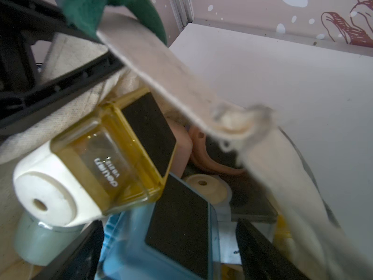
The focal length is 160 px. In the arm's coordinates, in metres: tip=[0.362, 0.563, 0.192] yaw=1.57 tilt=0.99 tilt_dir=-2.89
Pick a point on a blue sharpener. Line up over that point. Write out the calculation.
Blue sharpener: pixel (131, 244)
Spot straight below the gripper: (171, 227)
Gap right in the image ≈ -0.013 m
Gap up in the image ≈ -0.007 m
Image right, in the arm's axes = (cos(yaw), sin(yaw)) = (cos(1.57), sin(1.57)) = (0.001, 1.000)
Image up, in the arm's axes = (-sin(yaw), cos(yaw)) = (-1.000, 0.001)
Move = gap right × image right + gap up × image up = -0.013 × (0.001, 1.000) + (-0.007) × (-1.000, 0.001) = (0.007, -0.013) m
Target = tip + move = (0.362, 0.563) + (0.007, -0.013) = (0.369, 0.550) m
Length of the move = √(0.007² + (-0.013)²) = 0.015 m
Lined up before moving (within 0.02 m)? 0.015 < 0.02, so yes
